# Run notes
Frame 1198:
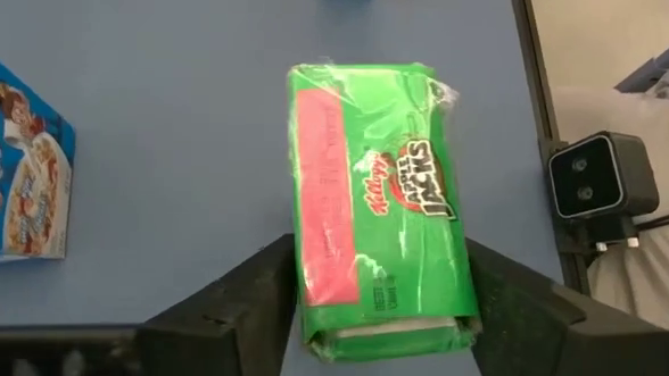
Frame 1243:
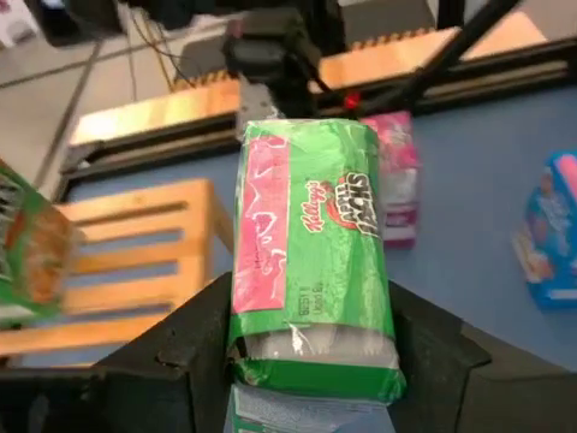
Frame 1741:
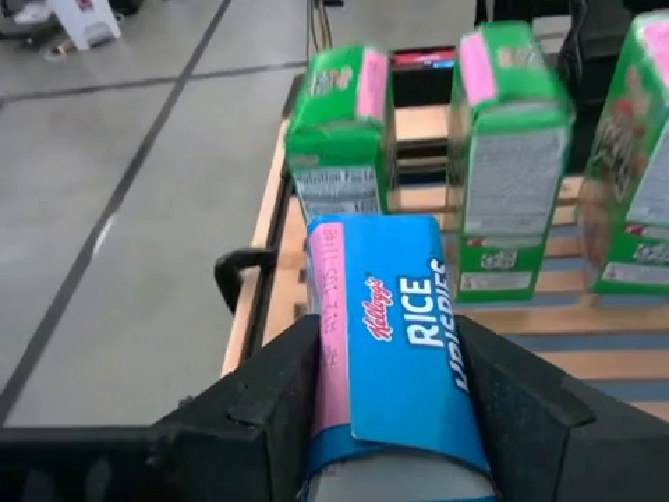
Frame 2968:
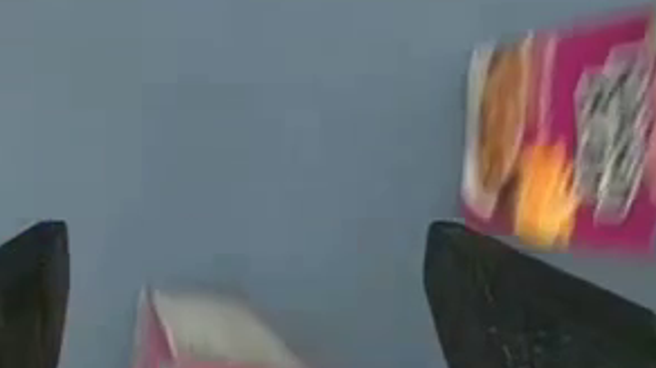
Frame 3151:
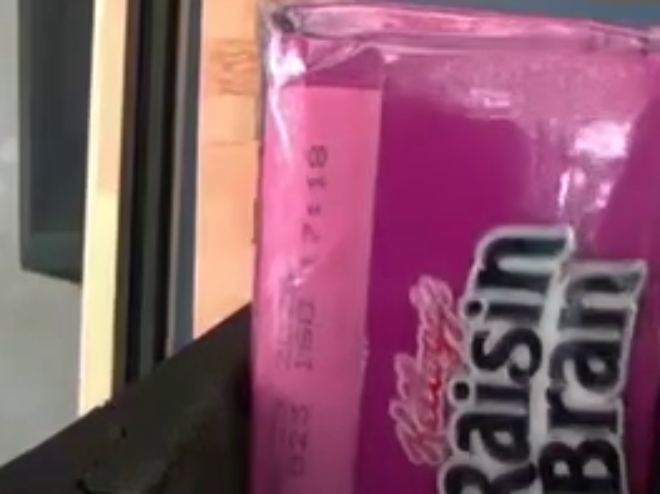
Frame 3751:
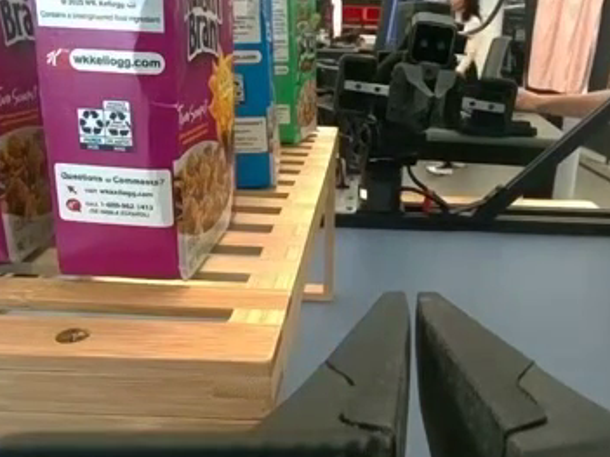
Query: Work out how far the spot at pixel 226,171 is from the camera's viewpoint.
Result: It's 223 millimeters away.
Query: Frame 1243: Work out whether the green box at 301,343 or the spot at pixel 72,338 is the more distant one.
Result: The spot at pixel 72,338.
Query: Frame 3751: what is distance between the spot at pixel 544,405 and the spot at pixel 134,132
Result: Best guess: 138 millimeters.
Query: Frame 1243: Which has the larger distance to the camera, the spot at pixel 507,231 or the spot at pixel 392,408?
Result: The more distant is the spot at pixel 507,231.
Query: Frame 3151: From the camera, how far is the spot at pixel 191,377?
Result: I'd say 82 millimeters.
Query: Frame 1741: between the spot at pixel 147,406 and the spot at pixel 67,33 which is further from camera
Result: My answer is the spot at pixel 67,33.
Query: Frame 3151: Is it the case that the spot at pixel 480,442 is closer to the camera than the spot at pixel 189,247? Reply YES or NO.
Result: YES
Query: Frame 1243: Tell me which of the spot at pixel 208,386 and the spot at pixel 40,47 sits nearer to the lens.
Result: It's the spot at pixel 208,386.
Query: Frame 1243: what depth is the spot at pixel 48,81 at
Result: 2571 millimeters, roughly.
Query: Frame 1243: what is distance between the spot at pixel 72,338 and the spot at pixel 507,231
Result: The distance is about 396 millimeters.
